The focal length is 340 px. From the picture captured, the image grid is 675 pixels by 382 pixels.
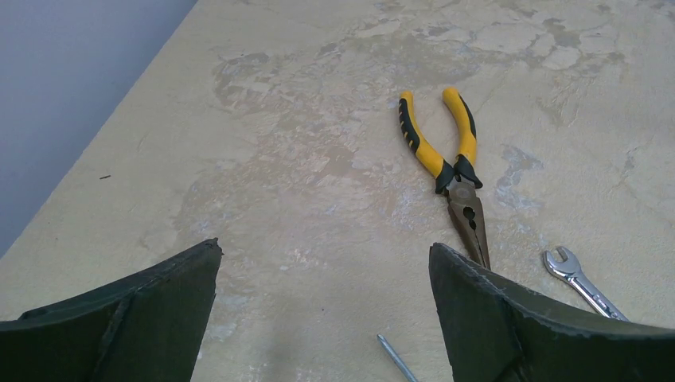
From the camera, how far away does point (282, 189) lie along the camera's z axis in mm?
257

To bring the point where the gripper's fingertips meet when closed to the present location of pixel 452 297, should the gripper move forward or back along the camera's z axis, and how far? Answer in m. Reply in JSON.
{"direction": "back", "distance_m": 0.030}

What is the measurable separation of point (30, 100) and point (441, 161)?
1.047 feet

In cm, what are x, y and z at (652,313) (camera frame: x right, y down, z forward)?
(18.7, 7.2, 20.4)

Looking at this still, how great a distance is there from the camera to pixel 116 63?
0.327m

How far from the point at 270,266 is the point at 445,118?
0.184 meters

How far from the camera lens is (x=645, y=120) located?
0.921 feet

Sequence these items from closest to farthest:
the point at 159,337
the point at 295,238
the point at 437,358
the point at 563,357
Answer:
the point at 563,357, the point at 159,337, the point at 437,358, the point at 295,238

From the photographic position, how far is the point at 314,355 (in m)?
0.198

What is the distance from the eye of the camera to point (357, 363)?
0.196 metres

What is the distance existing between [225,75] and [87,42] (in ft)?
0.394

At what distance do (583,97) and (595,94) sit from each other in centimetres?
1.2

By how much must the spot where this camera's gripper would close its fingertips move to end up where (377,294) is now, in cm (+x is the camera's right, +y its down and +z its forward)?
(3.0, 3.9, 6.7)

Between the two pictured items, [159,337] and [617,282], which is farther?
[617,282]

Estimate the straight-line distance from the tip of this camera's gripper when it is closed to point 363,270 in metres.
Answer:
0.082

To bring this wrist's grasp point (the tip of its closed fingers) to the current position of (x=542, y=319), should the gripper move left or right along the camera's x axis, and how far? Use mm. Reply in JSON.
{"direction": "right", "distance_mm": 52}

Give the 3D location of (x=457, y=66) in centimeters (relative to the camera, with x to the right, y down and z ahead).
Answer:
(10.8, -12.0, 32.1)

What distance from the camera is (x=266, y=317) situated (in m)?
0.211

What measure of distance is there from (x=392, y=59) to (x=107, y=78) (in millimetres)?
272

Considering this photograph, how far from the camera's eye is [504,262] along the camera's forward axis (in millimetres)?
223

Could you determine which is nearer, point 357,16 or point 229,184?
point 229,184

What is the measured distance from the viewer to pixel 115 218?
249 mm

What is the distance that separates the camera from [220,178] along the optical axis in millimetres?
264

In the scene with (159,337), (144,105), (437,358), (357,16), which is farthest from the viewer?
(357,16)

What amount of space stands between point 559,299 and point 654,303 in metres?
0.056

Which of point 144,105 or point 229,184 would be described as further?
point 144,105

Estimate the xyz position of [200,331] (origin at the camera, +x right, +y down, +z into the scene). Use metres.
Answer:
(-0.054, 0.052, 0.128)
